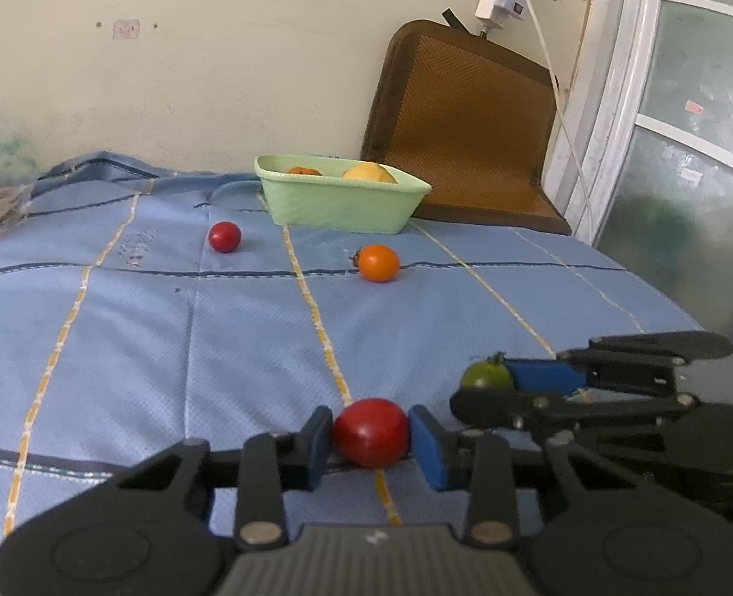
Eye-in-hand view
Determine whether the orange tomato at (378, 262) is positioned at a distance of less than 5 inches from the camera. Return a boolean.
False
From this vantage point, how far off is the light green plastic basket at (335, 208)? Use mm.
350 millimeters
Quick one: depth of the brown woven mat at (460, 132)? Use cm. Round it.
55 centimeters
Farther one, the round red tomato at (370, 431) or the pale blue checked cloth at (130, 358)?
The pale blue checked cloth
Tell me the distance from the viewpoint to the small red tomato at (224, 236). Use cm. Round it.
28 centimeters
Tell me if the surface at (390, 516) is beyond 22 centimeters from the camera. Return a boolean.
False
